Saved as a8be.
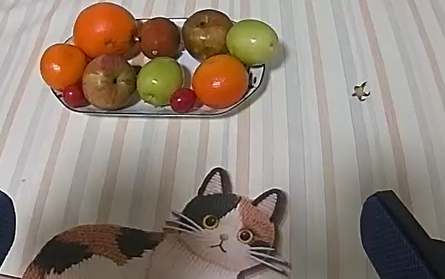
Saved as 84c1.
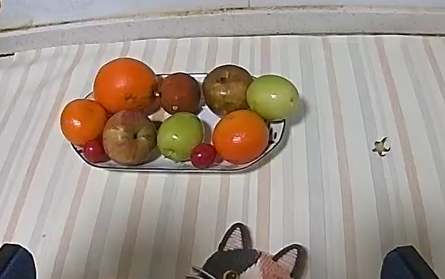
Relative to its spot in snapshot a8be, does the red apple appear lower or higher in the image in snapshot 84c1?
lower
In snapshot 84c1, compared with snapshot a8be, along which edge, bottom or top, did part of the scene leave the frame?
bottom
